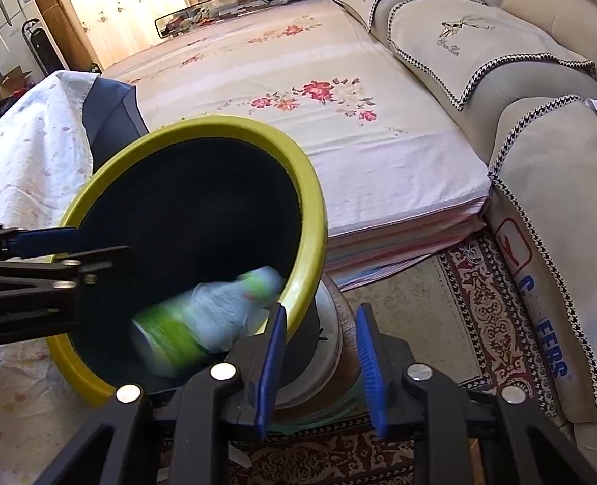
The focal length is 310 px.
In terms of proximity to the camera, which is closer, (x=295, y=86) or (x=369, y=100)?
(x=369, y=100)

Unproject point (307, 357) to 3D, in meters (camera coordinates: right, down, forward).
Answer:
(0.009, 0.136, 0.354)

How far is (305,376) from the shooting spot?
36.1cm

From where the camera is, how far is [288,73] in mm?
1139

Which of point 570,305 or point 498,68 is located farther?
point 498,68

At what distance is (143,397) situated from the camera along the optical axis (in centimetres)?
6.6

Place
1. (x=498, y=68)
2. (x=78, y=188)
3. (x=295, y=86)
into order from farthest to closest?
1. (x=295, y=86)
2. (x=498, y=68)
3. (x=78, y=188)

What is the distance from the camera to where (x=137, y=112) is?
1.573ft

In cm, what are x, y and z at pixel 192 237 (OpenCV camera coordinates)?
(-10.5, -0.4, 29.6)

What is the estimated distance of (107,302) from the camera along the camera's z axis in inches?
8.88

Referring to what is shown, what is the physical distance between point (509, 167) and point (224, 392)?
712mm

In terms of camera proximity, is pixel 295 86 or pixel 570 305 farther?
pixel 295 86

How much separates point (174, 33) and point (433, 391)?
8.572 ft

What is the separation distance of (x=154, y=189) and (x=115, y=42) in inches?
107.48

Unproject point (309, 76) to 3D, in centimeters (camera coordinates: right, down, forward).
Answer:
(3.3, -64.5, 109.7)

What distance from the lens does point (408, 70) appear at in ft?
3.349

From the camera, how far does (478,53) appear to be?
1.970ft

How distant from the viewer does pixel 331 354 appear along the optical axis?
377 mm

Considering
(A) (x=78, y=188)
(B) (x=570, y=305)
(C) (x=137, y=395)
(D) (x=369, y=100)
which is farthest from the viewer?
(D) (x=369, y=100)

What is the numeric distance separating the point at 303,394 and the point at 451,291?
0.586m

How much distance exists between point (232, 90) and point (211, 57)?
47.3 centimetres

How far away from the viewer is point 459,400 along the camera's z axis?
0.060 metres

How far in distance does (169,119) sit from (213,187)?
1056 mm
